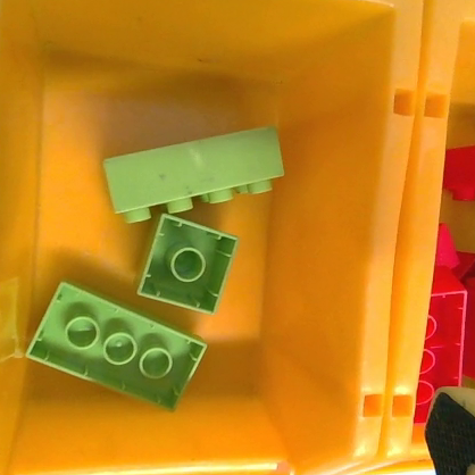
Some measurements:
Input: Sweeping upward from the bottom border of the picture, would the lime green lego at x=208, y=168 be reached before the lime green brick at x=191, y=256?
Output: no
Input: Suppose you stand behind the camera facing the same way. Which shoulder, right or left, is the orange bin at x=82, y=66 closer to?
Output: left
